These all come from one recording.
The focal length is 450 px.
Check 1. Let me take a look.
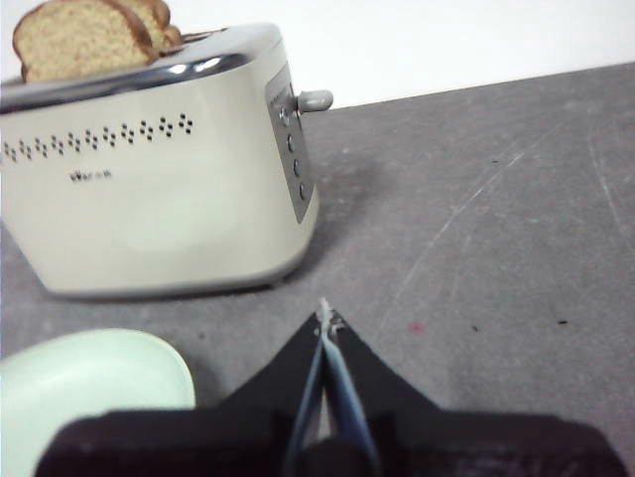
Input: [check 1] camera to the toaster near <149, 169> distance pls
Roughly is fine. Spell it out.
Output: Three hundred millimetres.
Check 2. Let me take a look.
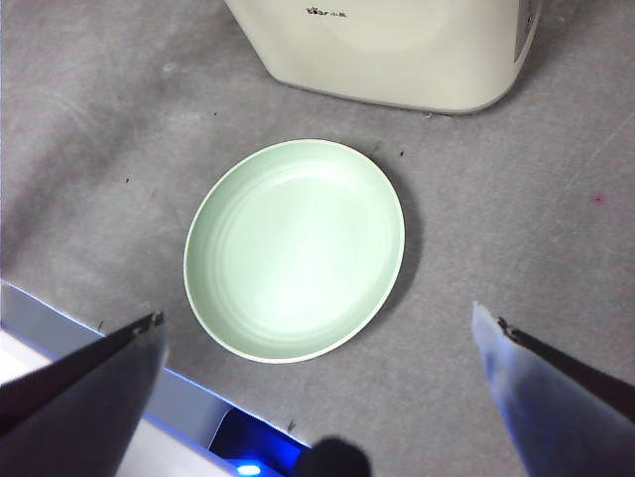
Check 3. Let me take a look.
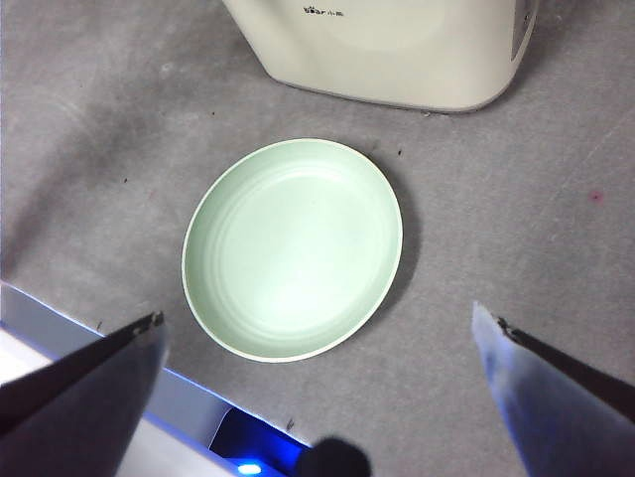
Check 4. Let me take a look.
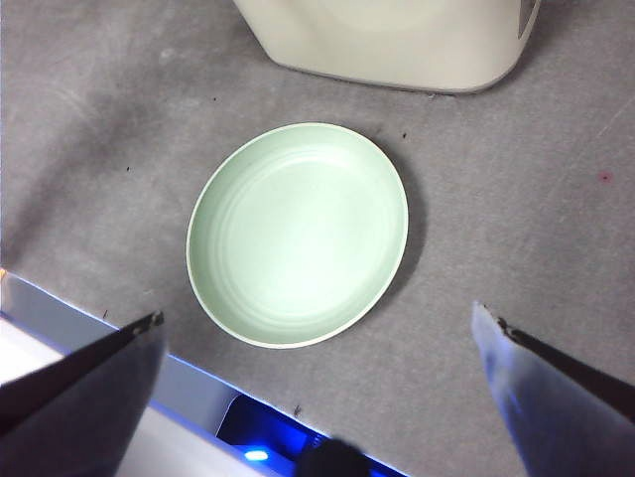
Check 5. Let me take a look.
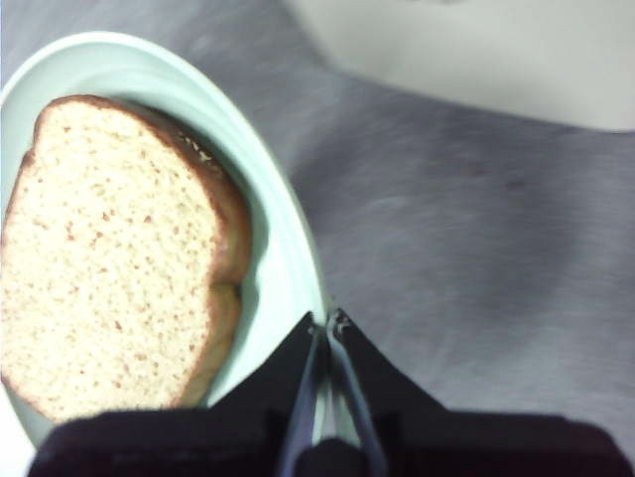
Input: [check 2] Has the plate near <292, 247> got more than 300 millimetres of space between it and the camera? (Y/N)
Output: Y.
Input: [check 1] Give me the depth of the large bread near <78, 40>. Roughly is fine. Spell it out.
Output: Three hundred seventeen millimetres.
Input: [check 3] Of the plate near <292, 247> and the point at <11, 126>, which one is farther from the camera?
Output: The point at <11, 126>.
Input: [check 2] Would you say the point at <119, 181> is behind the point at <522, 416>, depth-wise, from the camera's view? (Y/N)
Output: Y.
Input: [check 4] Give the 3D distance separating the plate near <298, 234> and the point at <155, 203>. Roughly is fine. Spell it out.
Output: One hundred sixty-six millimetres.
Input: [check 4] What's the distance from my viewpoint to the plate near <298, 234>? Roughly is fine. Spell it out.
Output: Three hundred eighty-eight millimetres.
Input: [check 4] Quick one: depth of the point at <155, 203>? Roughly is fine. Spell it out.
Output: Four hundred fifty-five millimetres.
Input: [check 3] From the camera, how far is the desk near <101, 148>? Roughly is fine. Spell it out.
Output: Five hundred fourteen millimetres.
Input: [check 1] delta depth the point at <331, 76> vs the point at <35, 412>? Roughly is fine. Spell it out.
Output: Four hundred thirty-five millimetres.
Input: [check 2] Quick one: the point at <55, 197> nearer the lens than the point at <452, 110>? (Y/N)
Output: N.
